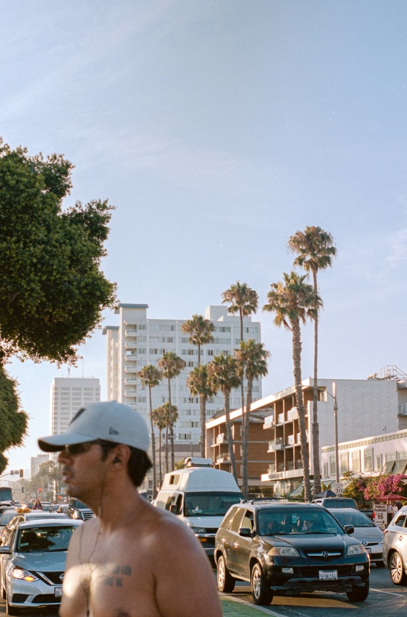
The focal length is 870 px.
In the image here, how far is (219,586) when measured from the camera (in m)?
17.4

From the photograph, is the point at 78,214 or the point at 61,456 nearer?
the point at 61,456

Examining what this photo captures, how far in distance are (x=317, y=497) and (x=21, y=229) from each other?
28.4 m

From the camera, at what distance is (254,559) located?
48.5ft

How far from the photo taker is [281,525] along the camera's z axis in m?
15.5

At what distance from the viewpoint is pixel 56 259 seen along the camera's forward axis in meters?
18.8

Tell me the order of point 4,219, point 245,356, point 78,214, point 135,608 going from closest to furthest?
point 135,608 → point 4,219 → point 78,214 → point 245,356

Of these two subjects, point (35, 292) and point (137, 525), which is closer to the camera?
point (137, 525)

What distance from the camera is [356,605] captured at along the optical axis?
47.4 ft

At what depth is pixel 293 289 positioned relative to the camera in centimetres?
5475

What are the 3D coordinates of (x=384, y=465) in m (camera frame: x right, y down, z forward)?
(11.67, 10.13, 55.97)

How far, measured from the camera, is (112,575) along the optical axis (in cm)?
252

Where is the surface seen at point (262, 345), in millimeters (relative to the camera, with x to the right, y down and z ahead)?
(4815, 3056, 71311)

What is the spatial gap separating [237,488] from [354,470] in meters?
38.7

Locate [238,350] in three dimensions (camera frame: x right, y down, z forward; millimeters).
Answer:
(2835, 3459, 70722)

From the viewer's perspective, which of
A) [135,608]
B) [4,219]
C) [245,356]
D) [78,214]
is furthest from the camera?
[245,356]

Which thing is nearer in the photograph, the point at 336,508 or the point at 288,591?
the point at 288,591

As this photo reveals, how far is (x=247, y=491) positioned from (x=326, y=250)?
29610mm

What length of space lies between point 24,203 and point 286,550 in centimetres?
919

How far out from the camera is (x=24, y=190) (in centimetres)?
1868

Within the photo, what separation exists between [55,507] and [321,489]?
61.4ft

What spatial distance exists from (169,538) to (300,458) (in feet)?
250

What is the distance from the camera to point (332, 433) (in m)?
74.5
